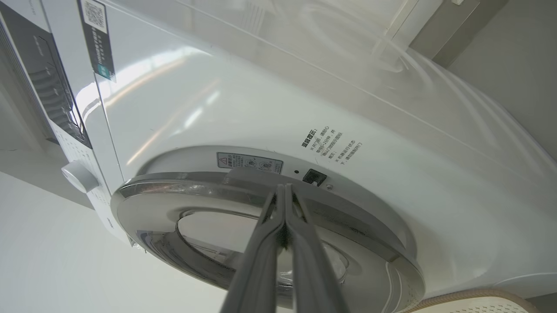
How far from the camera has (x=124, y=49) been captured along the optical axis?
16.6 cm

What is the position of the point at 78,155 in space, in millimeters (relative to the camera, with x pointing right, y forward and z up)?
(-288, 300, 28)

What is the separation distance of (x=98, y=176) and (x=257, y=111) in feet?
0.977

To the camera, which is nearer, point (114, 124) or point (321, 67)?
point (321, 67)

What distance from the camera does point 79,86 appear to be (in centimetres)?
20.4

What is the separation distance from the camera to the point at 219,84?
0.171 metres

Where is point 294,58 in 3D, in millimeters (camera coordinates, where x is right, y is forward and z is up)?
(13, 167, 92)

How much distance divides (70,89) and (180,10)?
0.157 metres

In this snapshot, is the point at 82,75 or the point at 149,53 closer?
the point at 149,53

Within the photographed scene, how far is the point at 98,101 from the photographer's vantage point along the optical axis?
0.212m

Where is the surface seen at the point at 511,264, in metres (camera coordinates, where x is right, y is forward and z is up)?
(0.291, 0.248, -0.112)

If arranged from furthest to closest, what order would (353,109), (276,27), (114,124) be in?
(114,124), (276,27), (353,109)

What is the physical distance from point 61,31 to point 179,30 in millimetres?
114

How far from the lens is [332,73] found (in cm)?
17.2

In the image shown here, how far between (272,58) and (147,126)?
0.150m

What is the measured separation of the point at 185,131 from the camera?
215 mm

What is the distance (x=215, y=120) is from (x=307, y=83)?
90 millimetres

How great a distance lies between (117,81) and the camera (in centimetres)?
18.9

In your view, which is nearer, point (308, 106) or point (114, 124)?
point (308, 106)

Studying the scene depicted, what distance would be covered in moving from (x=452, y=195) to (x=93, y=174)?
461 mm

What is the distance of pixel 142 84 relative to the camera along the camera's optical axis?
18.6 cm

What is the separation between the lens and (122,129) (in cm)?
23.2

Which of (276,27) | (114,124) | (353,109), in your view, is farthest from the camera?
(114,124)
